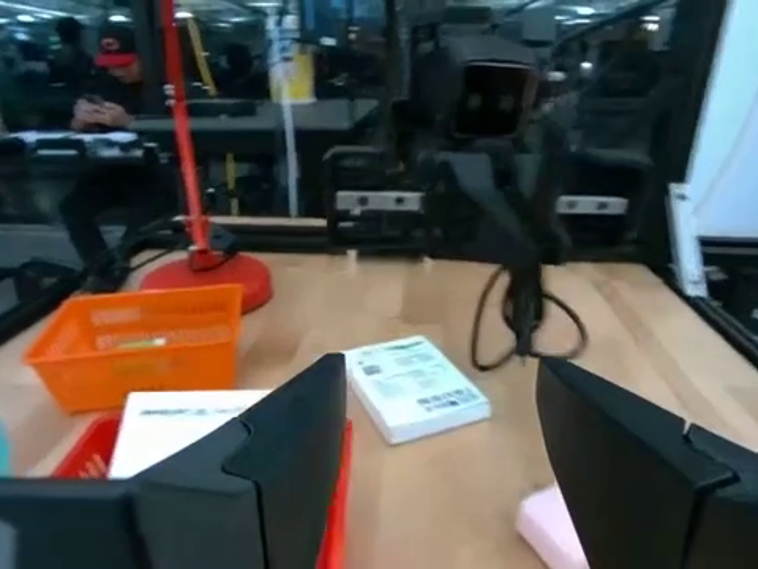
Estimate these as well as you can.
From the end effector fingertips to the orange bin at (122,361) it is 34.3 cm.
